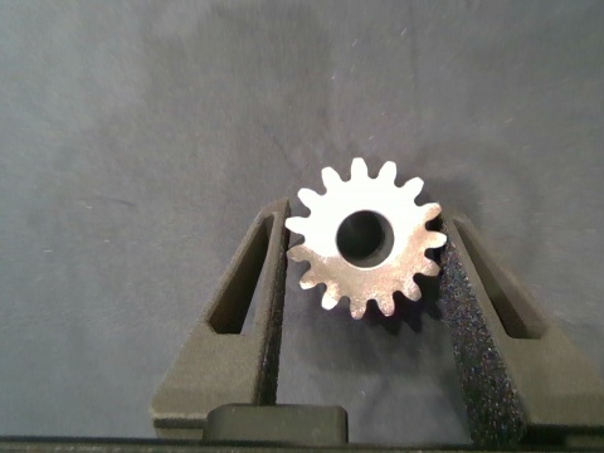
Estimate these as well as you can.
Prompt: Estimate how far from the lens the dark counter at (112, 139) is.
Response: 153 millimetres

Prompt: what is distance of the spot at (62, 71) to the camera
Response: 155 millimetres

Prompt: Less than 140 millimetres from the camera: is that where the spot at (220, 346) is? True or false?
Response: true

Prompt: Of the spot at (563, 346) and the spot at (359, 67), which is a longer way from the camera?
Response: the spot at (359, 67)

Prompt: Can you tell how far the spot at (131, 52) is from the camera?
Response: 151 millimetres

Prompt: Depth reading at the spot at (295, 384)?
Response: 147 millimetres

